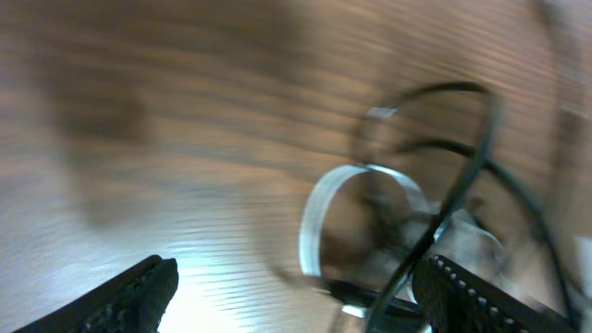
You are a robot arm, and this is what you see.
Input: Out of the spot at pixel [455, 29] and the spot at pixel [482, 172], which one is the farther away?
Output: spot at pixel [482, 172]
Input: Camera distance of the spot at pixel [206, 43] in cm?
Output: 14
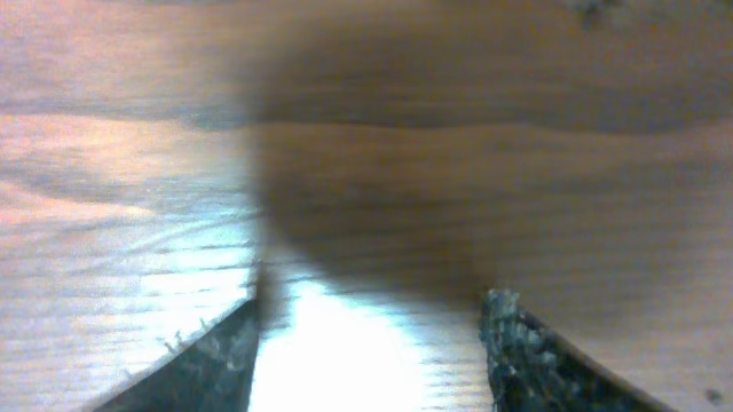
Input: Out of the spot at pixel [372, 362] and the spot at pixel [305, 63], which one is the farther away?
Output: spot at pixel [372, 362]
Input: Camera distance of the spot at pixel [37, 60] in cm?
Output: 8
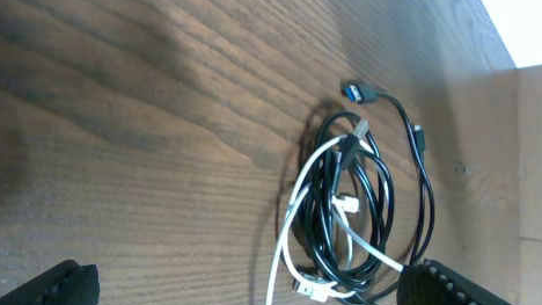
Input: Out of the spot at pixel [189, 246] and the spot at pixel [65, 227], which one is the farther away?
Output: spot at pixel [189, 246]
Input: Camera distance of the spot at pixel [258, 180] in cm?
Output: 21
